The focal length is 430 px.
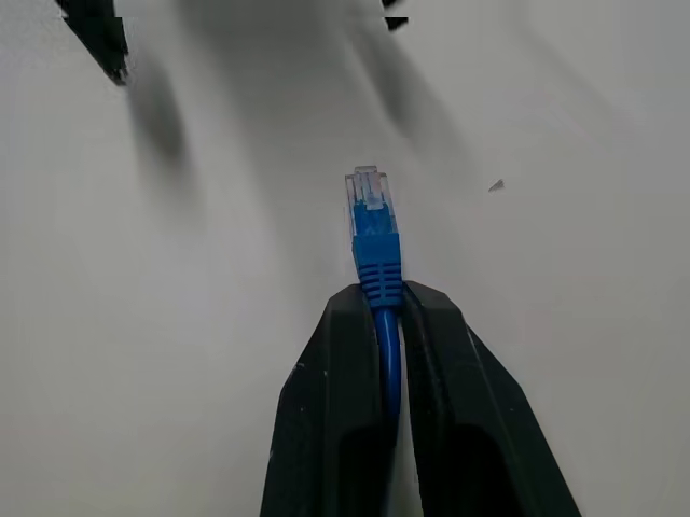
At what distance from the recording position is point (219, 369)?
100 mm

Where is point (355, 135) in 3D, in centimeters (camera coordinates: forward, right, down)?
(14.3, 0.5, -4.2)

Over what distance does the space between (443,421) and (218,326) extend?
64mm

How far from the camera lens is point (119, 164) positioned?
13.3 centimetres

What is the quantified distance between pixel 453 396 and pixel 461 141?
0.338 feet

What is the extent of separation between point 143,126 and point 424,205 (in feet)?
0.315

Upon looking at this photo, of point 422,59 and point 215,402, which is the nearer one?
point 215,402

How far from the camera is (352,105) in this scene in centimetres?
15.0

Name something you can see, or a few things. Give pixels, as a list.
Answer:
- blue ethernet cable [374, 242]

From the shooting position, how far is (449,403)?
0.062m

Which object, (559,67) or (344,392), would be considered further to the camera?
(559,67)

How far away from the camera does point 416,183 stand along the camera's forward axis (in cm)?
13.3

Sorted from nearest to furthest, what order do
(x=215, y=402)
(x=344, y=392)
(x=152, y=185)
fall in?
1. (x=344, y=392)
2. (x=215, y=402)
3. (x=152, y=185)

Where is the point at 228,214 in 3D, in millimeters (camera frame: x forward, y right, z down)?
(125, -33, -13)

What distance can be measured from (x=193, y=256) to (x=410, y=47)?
0.117m

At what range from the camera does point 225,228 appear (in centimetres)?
12.2

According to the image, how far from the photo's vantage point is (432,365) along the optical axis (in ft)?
0.225

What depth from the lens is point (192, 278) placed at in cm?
11.4
